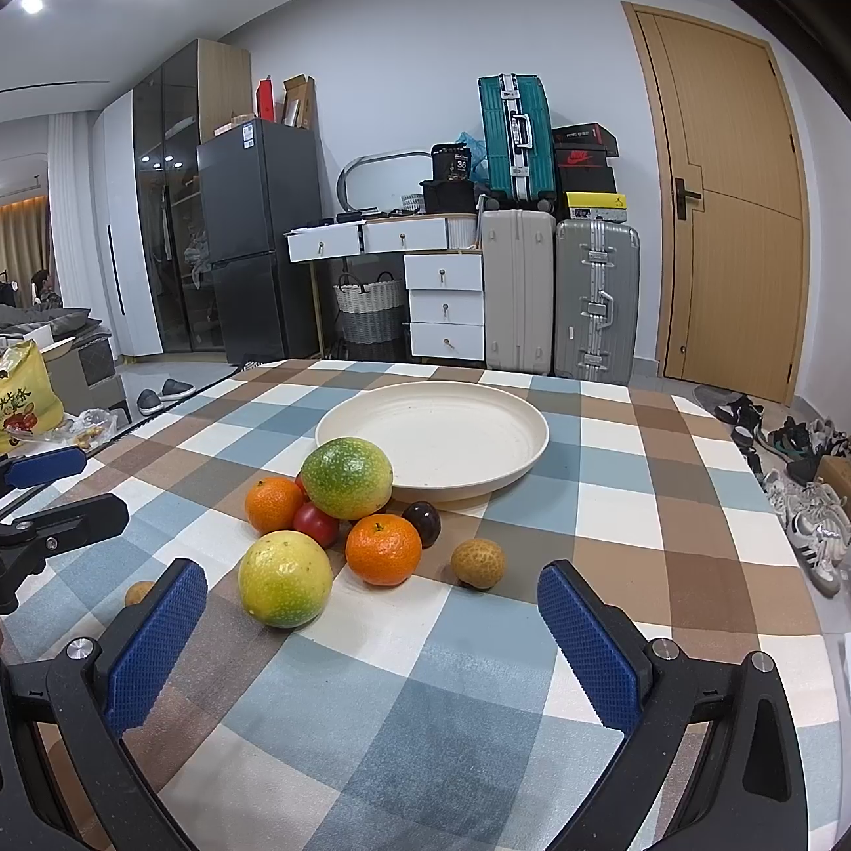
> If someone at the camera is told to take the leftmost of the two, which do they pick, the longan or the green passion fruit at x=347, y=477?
The green passion fruit
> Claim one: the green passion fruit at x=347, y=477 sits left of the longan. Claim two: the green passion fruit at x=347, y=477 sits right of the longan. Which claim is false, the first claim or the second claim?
The second claim
